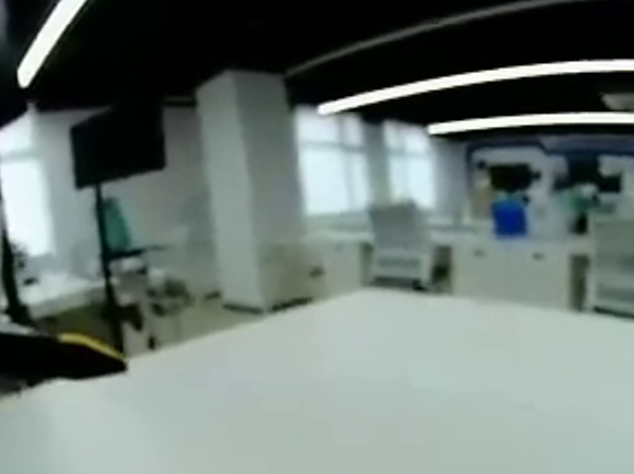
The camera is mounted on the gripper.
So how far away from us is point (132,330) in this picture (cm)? Maybe 246.3 cm.
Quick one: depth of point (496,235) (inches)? 129.6 in or so.
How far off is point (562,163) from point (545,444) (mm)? The distance is about 4770 mm.
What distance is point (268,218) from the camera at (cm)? Looks like 435.7 cm.
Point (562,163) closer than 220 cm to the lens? No.
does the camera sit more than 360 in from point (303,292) No.
